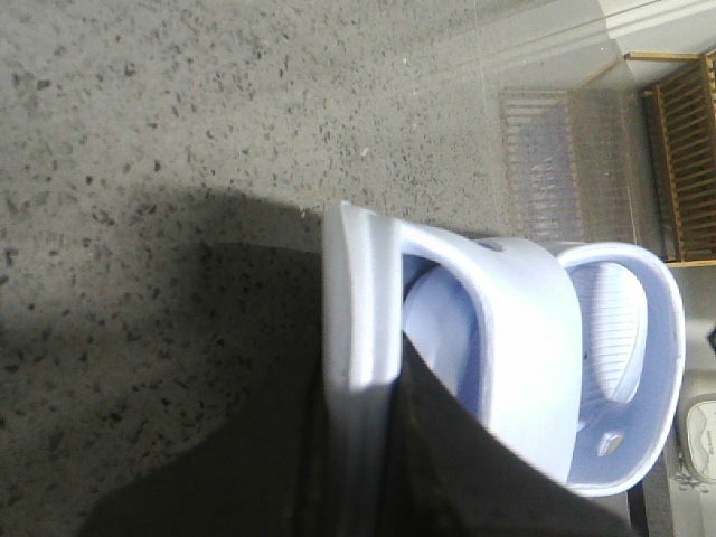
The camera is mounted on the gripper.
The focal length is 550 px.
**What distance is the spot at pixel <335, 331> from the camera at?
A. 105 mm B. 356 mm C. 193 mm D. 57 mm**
A

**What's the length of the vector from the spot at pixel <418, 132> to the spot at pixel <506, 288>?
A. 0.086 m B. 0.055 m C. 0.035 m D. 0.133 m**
D

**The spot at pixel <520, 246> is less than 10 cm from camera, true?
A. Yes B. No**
B

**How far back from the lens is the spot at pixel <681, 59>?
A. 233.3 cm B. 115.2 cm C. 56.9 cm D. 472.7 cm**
B

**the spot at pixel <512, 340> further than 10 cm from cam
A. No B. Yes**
B

